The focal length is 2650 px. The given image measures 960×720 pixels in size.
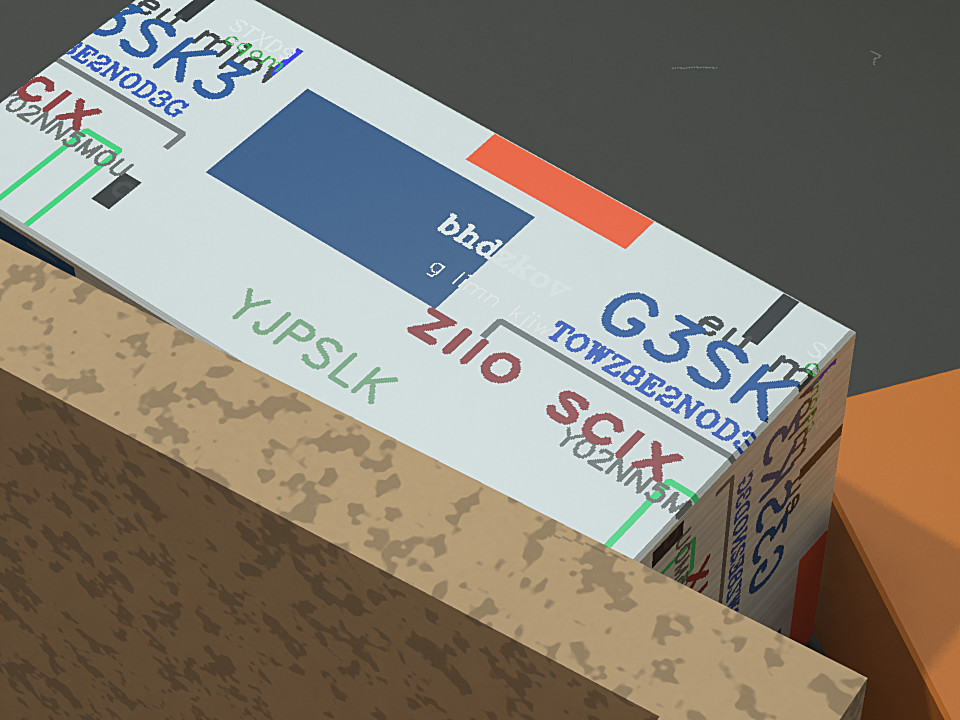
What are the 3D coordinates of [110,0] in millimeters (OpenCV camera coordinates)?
(-86, -84, 615)

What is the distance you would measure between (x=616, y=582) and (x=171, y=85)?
0.839 ft

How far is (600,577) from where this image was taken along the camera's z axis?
0.232m

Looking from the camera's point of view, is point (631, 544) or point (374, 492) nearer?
point (374, 492)

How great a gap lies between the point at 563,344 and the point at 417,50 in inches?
7.47

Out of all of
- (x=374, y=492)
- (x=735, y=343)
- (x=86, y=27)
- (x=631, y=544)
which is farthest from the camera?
(x=86, y=27)

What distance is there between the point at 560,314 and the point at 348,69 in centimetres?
6.9

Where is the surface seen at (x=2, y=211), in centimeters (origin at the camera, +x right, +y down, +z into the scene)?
(-8.1, -2.5, 44.9)

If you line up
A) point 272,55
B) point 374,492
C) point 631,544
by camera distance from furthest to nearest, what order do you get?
point 272,55
point 631,544
point 374,492

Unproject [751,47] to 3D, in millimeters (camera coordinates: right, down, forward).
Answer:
(62, -71, 602)

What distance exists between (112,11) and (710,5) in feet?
0.454

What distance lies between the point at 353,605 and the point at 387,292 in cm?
19.9

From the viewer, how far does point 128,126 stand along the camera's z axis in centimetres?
46.2

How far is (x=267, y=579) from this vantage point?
0.246m

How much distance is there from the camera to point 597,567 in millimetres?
233

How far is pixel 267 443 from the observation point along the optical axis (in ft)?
0.794

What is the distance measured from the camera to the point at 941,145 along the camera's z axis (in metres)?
0.581

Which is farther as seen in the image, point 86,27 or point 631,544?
point 86,27

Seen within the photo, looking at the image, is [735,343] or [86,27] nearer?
[735,343]

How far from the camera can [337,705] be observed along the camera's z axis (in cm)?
25.5

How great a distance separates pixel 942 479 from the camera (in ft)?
1.535

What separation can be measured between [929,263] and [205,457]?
1.114 feet

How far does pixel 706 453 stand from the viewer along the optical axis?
0.413m
